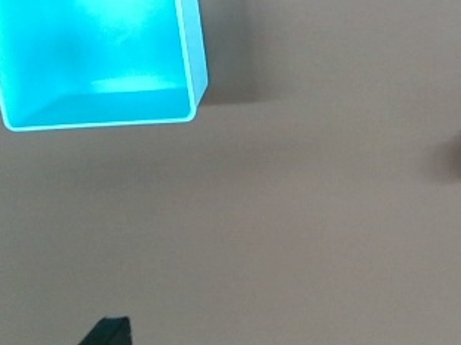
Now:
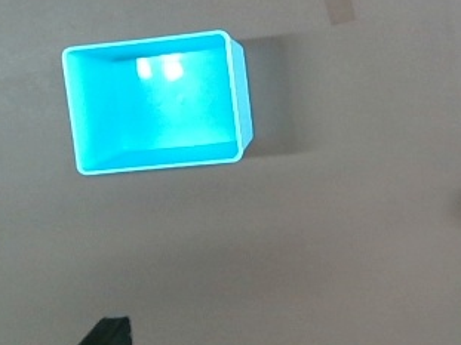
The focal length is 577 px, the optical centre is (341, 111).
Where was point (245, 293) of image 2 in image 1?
[201, 246]
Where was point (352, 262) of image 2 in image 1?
[315, 217]
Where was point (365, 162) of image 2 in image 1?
[333, 114]
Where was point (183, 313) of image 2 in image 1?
[135, 264]
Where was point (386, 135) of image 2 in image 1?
[356, 86]
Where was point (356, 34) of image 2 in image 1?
out of view
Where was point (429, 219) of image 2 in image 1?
[399, 176]
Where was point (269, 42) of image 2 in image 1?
out of view
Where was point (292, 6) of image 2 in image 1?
out of view
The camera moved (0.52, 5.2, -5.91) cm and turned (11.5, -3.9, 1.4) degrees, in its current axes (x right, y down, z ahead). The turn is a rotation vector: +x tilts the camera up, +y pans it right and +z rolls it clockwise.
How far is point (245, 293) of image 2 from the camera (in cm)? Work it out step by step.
Match in image 1: (201, 246)
Lens distortion: small
Without the rotation = (201, 246) rotated by (-11.5, 3.9, -1.4) degrees = (239, 376)
Parallax in y = 376 − 293 = 83 px
Pixels from centre = 376 − 111 = 265 px
Depth = (focal length × move down − pixels from centre × move ahead) ÷ parallax = (577 × 5.2 − 265 × (-5.91)) ÷ 83 = (3000.4 − (-1566.15)) ÷ 83 = 4566.55 ÷ 83 = 55.0 cm
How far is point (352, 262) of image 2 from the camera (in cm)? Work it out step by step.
Match in image 1: (315, 217)
Lens distortion: small
Without the rotation = (315, 217) rotated by (-11.5, 3.9, -1.4) degrees = (358, 343)
Parallax in y = 343 − 262 = 81 px
Pixels from centre = 343 − 111 = 232 px
Depth = (focal length × move down − pixels from centre × move ahead) ÷ parallax = (577 × 5.2 − 232 × (-5.91)) ÷ 81 = (3000.4 − (-1371.12)) ÷ 81 = 4371.52 ÷ 81 = 54.0 cm
